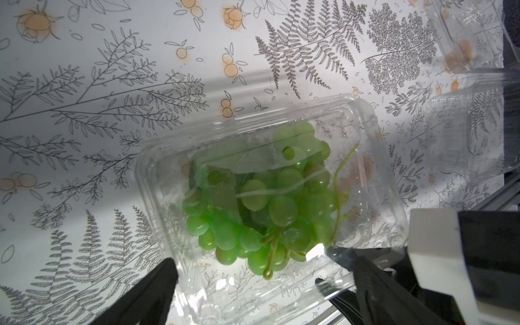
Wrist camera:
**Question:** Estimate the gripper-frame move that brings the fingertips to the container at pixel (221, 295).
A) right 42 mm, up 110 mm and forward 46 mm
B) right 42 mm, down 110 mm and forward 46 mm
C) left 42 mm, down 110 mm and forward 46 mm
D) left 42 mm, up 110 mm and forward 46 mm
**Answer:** C)

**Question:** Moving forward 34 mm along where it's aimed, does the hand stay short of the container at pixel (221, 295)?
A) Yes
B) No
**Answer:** A)

